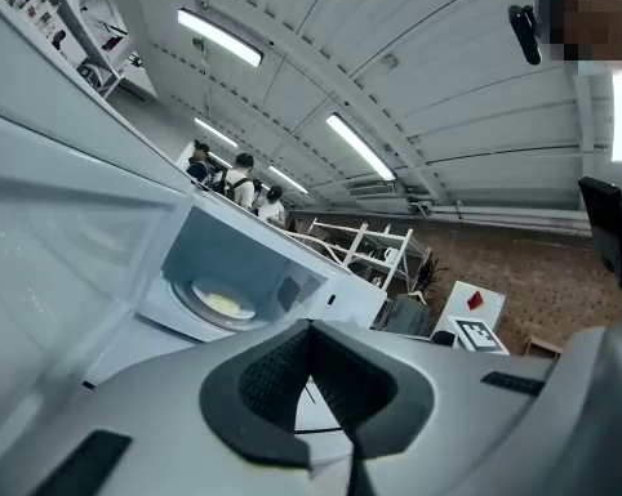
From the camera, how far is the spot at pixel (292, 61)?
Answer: 1.57 meters.
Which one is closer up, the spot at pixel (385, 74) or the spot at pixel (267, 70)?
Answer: It looks like the spot at pixel (385, 74) is nearer.
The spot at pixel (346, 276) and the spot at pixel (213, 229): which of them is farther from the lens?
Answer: The spot at pixel (213, 229) is deeper.
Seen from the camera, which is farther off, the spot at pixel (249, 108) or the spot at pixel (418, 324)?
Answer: The spot at pixel (249, 108), it's more distant.
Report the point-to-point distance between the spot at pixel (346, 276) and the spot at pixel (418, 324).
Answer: It's about 2.04 meters.
